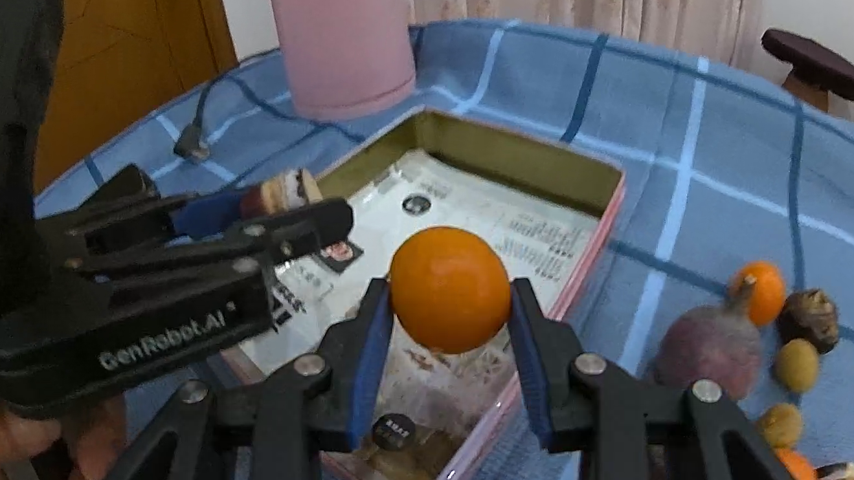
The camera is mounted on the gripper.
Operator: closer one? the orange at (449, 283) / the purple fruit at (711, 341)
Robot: Comparing the orange at (449, 283) and the purple fruit at (711, 341), the smaller distance from the camera belongs to the orange.
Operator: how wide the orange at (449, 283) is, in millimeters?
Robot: The orange at (449, 283) is approximately 34 mm in width.
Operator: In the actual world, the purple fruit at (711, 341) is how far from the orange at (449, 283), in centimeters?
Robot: Going straight from the purple fruit at (711, 341) to the orange at (449, 283) covers 11.2 cm.
